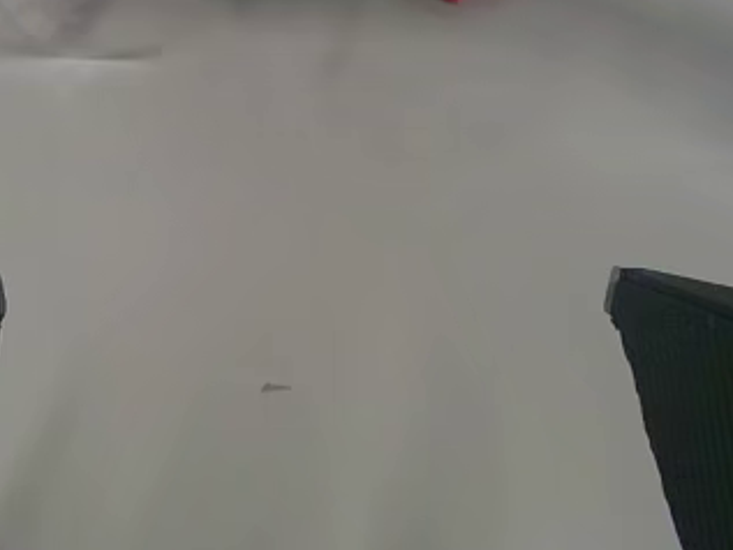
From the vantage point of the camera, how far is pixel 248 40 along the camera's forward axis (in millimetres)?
355

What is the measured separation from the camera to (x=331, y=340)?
24.3 centimetres

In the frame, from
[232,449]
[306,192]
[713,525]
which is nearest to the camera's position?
[713,525]

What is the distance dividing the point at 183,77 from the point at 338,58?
0.062 metres

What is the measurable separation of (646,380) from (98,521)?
0.132 meters

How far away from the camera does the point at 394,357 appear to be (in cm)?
24.1

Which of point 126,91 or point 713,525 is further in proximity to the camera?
point 126,91

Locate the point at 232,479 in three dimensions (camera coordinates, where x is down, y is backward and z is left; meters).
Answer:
(0.046, -0.206, 0.030)

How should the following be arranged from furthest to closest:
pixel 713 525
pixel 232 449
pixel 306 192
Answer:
pixel 306 192
pixel 232 449
pixel 713 525

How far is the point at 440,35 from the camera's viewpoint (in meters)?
0.375

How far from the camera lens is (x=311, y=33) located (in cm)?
36.5

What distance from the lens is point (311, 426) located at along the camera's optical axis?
220 millimetres

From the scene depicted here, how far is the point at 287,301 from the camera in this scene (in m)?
0.251

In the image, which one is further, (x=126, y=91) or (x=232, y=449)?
(x=126, y=91)

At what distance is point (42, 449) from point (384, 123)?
0.564 feet

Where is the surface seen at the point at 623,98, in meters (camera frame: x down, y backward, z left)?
(-0.067, -0.358, -0.096)

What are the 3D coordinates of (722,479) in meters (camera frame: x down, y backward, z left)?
(0.018, -0.087, -0.031)

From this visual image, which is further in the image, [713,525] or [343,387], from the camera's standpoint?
[343,387]

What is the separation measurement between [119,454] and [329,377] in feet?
0.183

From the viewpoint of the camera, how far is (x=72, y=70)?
325mm

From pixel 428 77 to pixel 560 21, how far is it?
0.082m

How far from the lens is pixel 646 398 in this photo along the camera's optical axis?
10.2 cm
